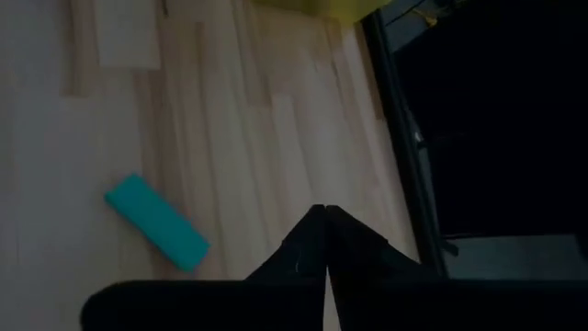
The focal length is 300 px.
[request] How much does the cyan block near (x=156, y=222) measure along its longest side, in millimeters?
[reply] My estimate is 76mm.
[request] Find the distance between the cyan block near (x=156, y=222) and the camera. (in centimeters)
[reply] About 20.1cm.
